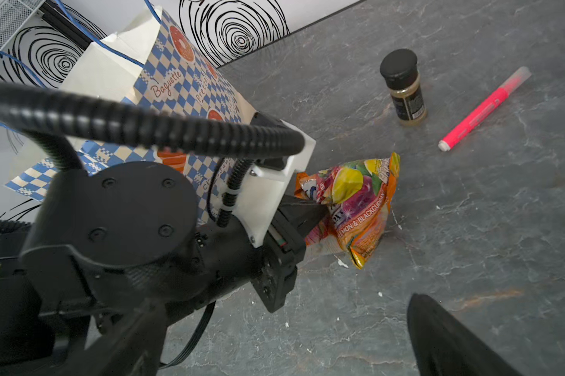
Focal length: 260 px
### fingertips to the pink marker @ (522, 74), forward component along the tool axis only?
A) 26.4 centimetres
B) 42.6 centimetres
A

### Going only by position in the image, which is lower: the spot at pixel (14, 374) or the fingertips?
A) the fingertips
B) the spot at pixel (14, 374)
B

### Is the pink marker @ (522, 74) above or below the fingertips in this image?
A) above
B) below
A

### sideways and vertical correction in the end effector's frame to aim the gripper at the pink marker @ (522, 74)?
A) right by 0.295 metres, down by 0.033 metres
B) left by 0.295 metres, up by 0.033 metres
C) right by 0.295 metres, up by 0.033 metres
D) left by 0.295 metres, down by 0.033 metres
C

